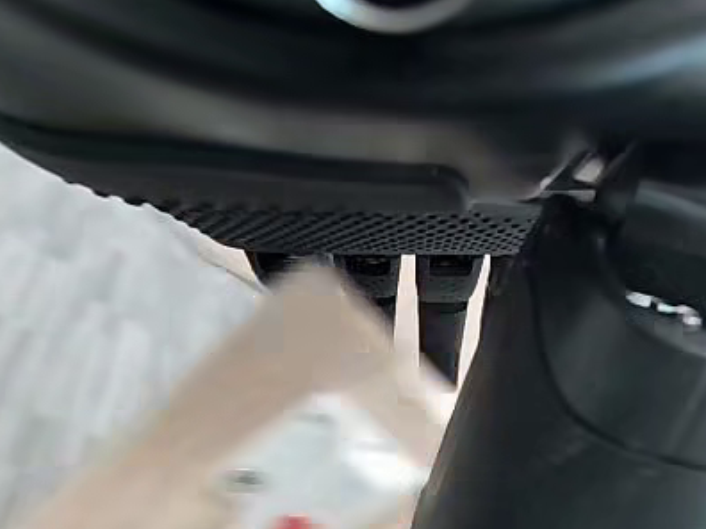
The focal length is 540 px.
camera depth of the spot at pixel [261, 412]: 5 inches
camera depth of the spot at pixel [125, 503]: 4 inches
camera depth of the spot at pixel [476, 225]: 3 inches
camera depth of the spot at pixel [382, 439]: 4 inches
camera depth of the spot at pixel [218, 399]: 5 inches
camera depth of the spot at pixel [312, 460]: 4 inches
